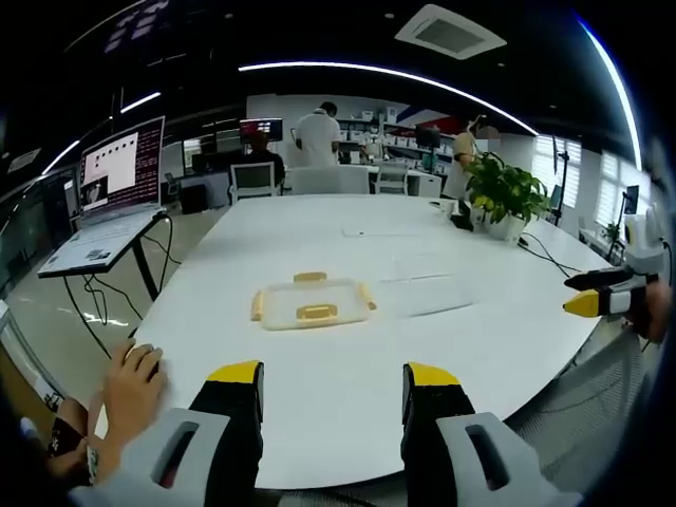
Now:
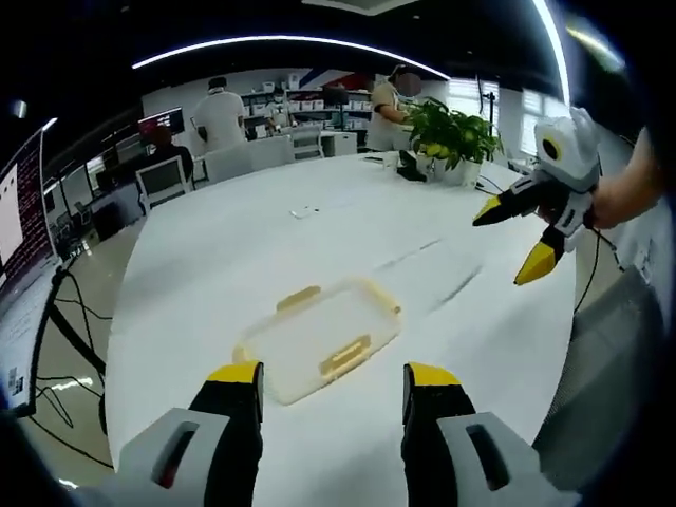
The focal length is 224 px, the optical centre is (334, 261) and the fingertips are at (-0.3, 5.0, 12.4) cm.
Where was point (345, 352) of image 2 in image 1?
[315, 308]
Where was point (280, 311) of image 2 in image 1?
[295, 282]
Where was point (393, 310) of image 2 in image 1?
[368, 304]
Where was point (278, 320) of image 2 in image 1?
[292, 288]
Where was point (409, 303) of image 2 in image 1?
[387, 307]
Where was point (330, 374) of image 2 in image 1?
[303, 320]
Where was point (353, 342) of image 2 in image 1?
[322, 305]
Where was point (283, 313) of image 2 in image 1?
[297, 284]
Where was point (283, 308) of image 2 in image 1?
[297, 281]
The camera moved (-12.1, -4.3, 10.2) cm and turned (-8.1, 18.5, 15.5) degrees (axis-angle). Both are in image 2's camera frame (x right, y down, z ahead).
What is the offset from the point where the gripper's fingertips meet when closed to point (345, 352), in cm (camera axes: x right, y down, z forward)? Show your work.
Match in image 1: (315, 308)
Lens distortion: small
With the camera's turn undone = (315, 308) rotated by (8.1, -18.5, -15.5) degrees = (250, 292)
Parallax in x = 250 − 345 = -95 px
Pixels from centre = 250 − 334 = -84 px
Depth = (focal length × move right − pixels from centre × move ahead) / parallax = (224 × (-12.1) − (-84) × 10.2) / (-95) = (-2710.4 − (-856.8)) / (-95) = -1853.6 / (-95) = 19.5 cm
Right of the camera ≈ 1.0 cm
Down from the camera ≈ 8.3 cm
Offset = (right, down, depth) − fingertips = (1.0, 8.3, 19.5) − (-0.3, 5.0, 12.4) = (1.3, 3.3, 7.1) cm
Is that point where the fingertips would close? no
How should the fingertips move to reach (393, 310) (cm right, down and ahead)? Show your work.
Match in image 1: (368, 304)
Lens distortion: small
With the camera's turn undone = (368, 304) rotated by (8.1, -18.5, -15.5) degrees = (302, 271)
Parallax in x = 302 − 393 = -91 px
Pixels from centre = 302 − 334 = -32 px
Depth = (focal length × move right − pixels from centre × move ahead) / parallax = (224 × (-12.1) − (-32) × 10.2) / (-91) = (-2710.4 − (-326.4)) / (-91) = -2384 / (-91) = 26.2 cm
Right of the camera ≈ 7.2 cm
Down from the camera ≈ 5.9 cm
Offset = (right, down, depth) − fingertips = (7.2, 5.9, 26.2) − (-0.3, 5.0, 12.4) = (7.5, 0.9, 13.8) cm
Is that point where the fingertips would close? no
